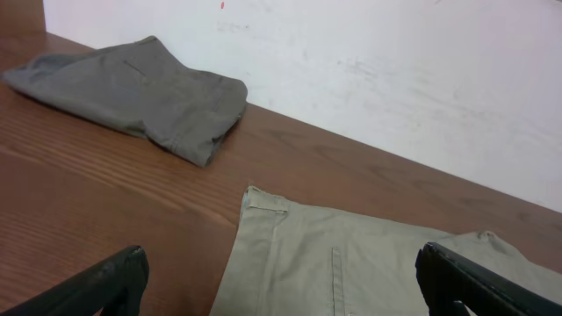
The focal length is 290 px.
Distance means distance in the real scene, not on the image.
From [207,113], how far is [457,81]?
462 mm

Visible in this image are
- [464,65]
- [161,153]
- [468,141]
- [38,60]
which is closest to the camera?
[161,153]

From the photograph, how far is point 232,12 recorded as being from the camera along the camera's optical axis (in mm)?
524

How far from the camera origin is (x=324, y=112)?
0.599m

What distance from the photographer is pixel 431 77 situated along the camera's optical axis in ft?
1.758

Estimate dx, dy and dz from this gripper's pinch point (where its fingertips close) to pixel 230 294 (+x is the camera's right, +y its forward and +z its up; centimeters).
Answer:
(-4.6, 15.6, -8.7)

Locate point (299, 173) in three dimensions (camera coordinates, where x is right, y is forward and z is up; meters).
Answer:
(0.026, 0.449, -0.023)

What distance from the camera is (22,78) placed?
0.376 m

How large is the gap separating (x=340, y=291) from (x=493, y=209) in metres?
0.449

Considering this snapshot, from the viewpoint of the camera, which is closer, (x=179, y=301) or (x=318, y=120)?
(x=179, y=301)

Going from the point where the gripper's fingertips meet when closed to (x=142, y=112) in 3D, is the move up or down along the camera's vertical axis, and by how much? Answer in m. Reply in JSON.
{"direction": "up", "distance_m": 0.099}

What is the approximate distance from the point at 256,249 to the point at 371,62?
412 millimetres

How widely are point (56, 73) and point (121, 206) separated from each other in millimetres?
254

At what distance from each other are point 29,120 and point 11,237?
0.623 feet

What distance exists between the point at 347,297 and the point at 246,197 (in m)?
0.163

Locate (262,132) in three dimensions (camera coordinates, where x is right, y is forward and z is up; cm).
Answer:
(-3.8, 52.0, 4.8)

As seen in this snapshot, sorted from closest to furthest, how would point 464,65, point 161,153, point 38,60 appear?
point 161,153 < point 38,60 < point 464,65

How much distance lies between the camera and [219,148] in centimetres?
43.5

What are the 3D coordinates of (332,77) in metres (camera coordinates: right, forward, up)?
(0.097, 0.560, 0.159)

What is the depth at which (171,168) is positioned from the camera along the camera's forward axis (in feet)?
1.202

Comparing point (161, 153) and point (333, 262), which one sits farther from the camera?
point (161, 153)

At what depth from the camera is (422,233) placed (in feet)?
1.367

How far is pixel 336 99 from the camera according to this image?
0.582 metres

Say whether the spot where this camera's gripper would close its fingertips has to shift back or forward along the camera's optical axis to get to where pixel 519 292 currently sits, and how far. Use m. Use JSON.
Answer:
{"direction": "back", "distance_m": 0.032}

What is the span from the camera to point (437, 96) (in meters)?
0.553

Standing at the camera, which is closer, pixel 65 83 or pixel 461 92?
pixel 65 83

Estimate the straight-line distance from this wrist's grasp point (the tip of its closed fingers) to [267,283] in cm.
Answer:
19.8
